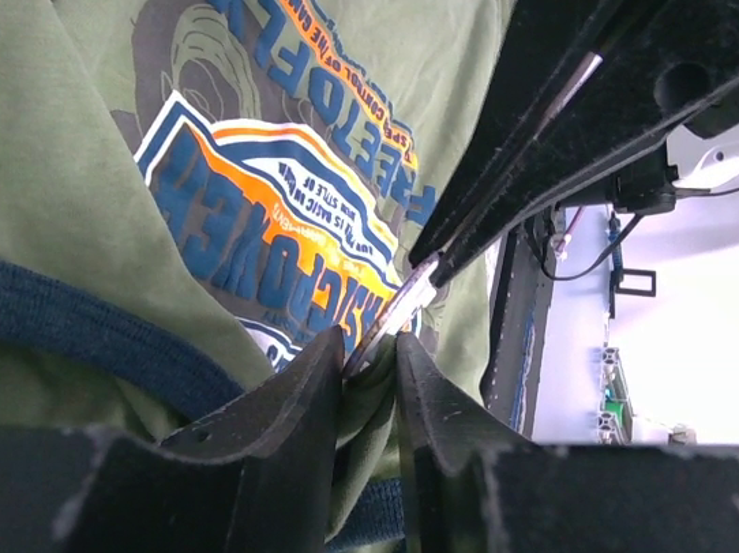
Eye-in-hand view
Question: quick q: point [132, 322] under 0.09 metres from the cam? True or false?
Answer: False.

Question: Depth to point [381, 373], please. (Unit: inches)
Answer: 5.2

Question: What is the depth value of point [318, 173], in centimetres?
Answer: 23.4

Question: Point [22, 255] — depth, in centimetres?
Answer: 12.6

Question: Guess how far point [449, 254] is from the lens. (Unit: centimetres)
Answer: 13.6

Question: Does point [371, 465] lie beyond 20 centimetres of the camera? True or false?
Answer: False.

